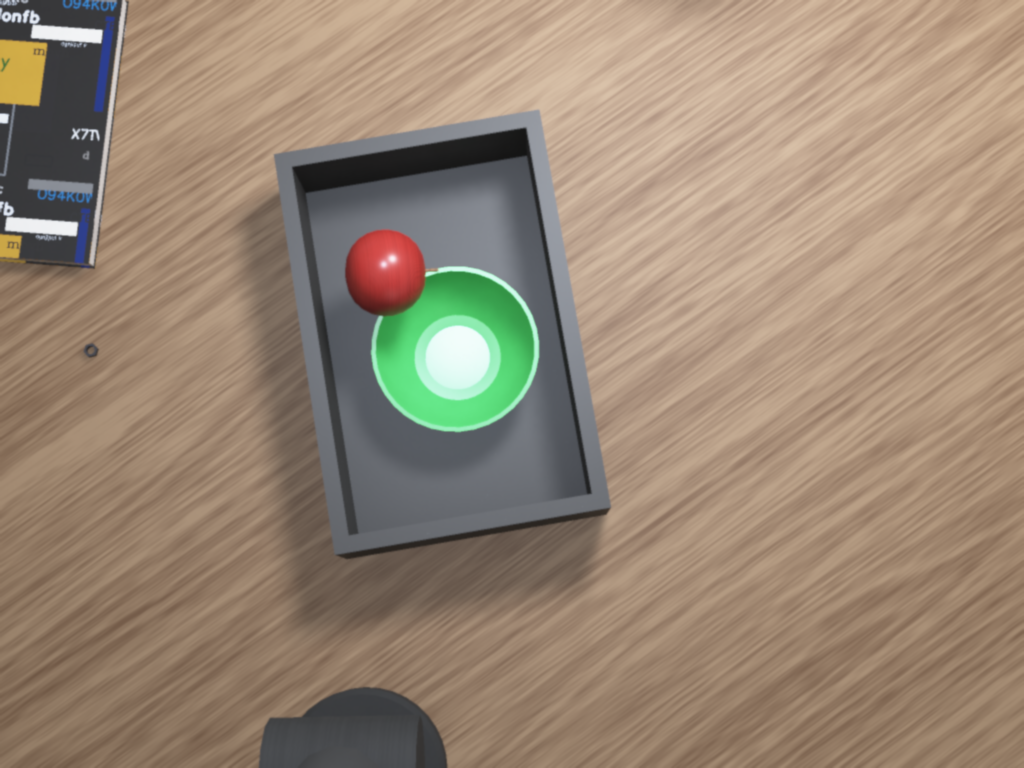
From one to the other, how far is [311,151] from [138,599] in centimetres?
36.2

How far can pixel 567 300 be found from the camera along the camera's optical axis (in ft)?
3.754

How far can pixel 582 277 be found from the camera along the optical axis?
122.3 centimetres

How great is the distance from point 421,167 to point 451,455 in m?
0.225

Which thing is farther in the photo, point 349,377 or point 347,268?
point 349,377

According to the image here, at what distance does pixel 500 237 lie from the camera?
1.226 m

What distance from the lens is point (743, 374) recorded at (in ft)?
3.970

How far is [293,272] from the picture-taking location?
1150 mm

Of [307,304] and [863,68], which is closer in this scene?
[307,304]

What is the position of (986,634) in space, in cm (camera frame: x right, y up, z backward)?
(35.6, -18.8, -117.7)

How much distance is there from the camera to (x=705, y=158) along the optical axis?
4.058 ft

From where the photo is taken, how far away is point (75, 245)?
1215 mm

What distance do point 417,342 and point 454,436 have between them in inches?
3.07

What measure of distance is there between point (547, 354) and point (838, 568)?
0.274 meters

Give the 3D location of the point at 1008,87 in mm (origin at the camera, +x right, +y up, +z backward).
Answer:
(393, 235, -1242)

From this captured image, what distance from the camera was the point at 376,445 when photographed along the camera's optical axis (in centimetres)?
120.2

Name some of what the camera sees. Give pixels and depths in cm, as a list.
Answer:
- bowl [457, 351]: 120.9 cm
